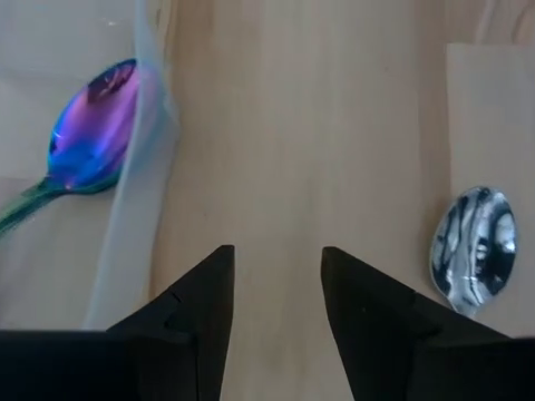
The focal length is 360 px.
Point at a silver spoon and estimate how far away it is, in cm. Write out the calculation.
Pixel: (473, 256)
Edge pixels: (434, 237), (513, 263)
Size in pixels = √((513 − 434)² + (263 − 237)²) = 83 px
Actual size ≈ 3.3 cm
Depth = focal length × actual size / size in pixels = 360 × 3.3 / 83 = 14.3 cm
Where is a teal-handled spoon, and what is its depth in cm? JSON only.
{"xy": [90, 135], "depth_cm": 15.3}
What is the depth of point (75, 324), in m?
0.163
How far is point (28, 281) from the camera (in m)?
0.168
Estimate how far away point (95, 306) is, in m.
0.164
